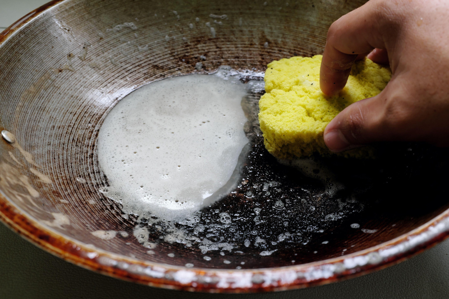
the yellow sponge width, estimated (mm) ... 81
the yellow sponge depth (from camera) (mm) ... 316
